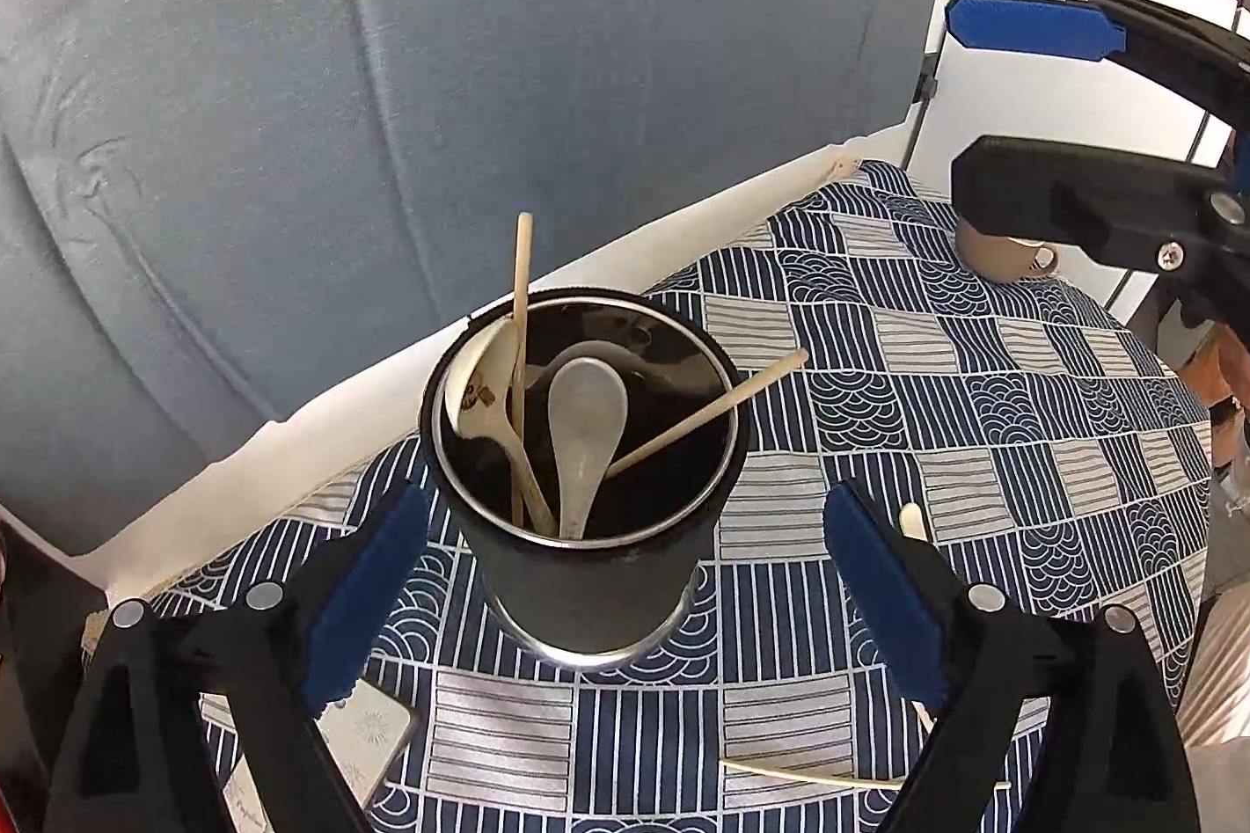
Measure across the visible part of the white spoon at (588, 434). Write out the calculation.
Real size ≈ 6.8 cm
Endpoints: (588, 357), (588, 517)
Size in pixels = 517 - 357 = 160 px
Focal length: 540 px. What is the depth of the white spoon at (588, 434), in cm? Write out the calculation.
Distance from the camera = focal length × real size / size in pixels = 540 × 6.8 / 160 = 22.9 cm
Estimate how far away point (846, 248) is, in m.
0.491
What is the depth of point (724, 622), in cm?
26.3
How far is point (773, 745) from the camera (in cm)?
21.2
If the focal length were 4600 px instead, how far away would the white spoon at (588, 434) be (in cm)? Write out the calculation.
Distance from the camera = focal length × real size / size in pixels = 4600 × 6.8 / 160 = 195.5 cm
